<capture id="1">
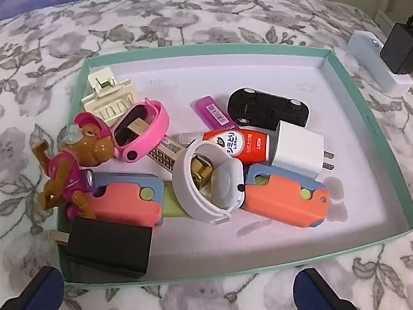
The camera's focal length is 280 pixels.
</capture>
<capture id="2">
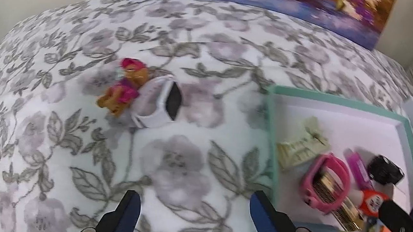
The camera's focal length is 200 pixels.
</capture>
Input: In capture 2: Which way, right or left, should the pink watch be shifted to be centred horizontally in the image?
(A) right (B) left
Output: (B) left
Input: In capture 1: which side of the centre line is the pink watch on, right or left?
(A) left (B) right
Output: (A) left
